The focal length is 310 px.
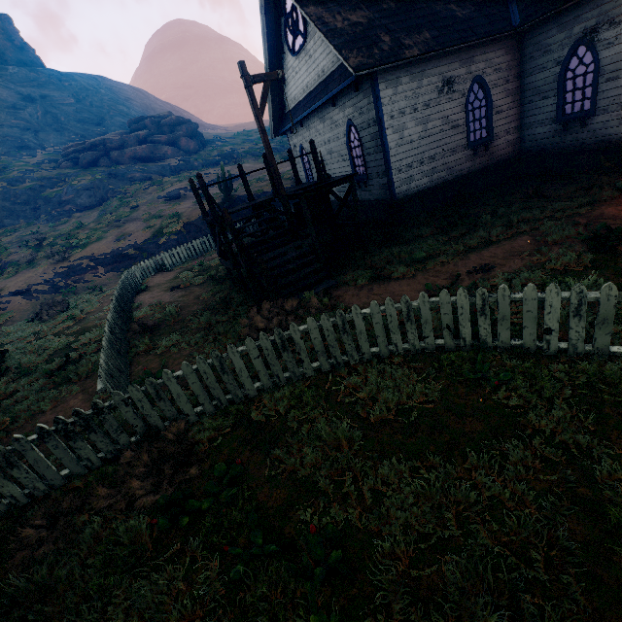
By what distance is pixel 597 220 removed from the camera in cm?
728

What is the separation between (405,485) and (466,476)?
0.59m

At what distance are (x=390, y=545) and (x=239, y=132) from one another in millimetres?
65508

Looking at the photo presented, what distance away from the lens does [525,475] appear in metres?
2.89

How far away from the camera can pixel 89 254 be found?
21688 millimetres

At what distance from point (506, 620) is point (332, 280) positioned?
6.67 meters

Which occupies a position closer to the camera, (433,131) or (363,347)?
(363,347)

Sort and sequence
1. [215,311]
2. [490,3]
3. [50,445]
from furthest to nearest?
[490,3] > [215,311] > [50,445]

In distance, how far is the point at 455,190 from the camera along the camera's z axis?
1216cm

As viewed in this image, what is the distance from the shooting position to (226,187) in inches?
846

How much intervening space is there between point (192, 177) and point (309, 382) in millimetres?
34283

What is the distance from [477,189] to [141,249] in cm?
2014

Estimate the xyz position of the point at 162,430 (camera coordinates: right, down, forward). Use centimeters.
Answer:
(-230, 185, 484)

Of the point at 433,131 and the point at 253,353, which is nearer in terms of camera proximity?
the point at 253,353

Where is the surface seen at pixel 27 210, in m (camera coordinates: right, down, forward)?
(-29.35, -10.42, 32.22)

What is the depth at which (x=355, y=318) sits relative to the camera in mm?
4738

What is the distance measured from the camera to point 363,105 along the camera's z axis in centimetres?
1065

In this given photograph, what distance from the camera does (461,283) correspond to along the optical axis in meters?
6.51

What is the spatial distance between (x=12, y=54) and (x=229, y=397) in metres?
86.4

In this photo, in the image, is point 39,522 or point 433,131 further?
point 433,131

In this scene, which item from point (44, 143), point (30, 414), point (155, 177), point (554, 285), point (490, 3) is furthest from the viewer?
point (44, 143)

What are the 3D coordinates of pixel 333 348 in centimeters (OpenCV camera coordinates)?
(37, 60, 497)

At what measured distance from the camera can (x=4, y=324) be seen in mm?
16422
